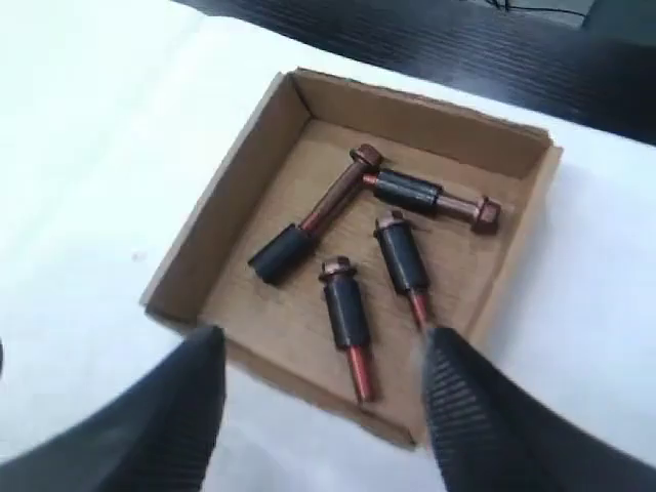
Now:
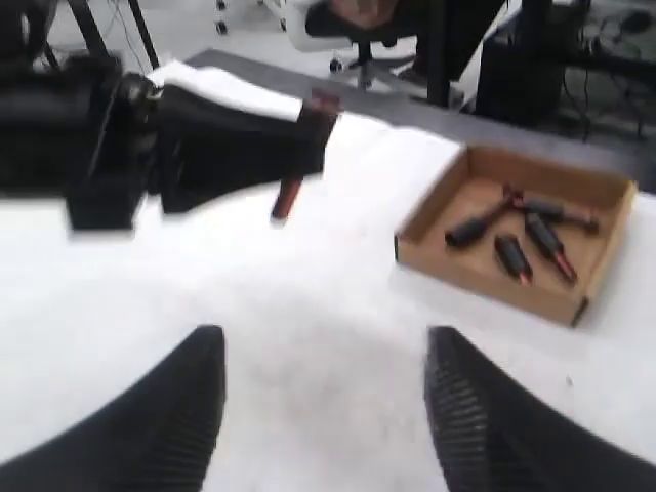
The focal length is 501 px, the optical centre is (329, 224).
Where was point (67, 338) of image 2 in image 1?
out of view
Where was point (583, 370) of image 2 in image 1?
out of view
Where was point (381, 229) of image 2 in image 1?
[167, 249]
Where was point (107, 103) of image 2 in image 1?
moved
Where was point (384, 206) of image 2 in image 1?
[177, 199]
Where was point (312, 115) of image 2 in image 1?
moved
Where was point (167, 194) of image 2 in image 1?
moved
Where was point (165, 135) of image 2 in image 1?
moved
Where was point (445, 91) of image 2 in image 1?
out of view
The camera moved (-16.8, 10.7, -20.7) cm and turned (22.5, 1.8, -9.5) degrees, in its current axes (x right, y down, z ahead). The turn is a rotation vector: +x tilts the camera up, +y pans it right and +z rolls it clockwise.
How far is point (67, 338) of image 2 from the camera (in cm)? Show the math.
Match in image 1: out of view, so can't triangulate
Estimated depth ≈ 42.2 cm
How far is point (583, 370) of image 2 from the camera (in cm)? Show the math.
Match in image 1: out of view, so can't triangulate
Estimated depth ≈ 35.6 cm
